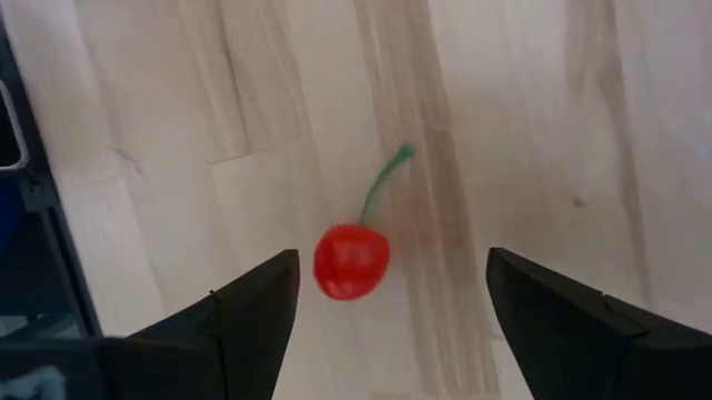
The lateral and vertical move bringing the gripper in line with the green stem at column 405, row 151 is 1 cm right and 3 cm up.
In the photo, the red cherry at column 353, row 261 is found to the left of the gripper.
The approach-axis offset between the TCP and the green stem at column 405, row 151 is 2 cm.
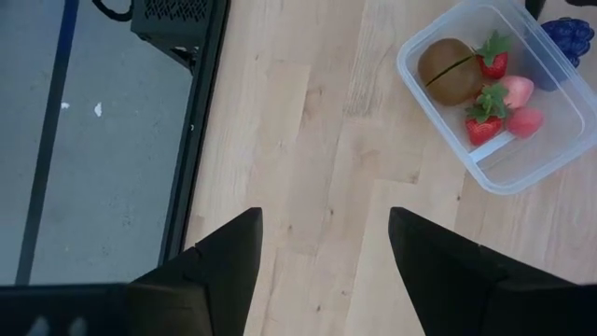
In the photo, the tupperware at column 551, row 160 is found to the right of the gripper.
The approach-axis offset between the TCP and the tupperware is 16 cm.
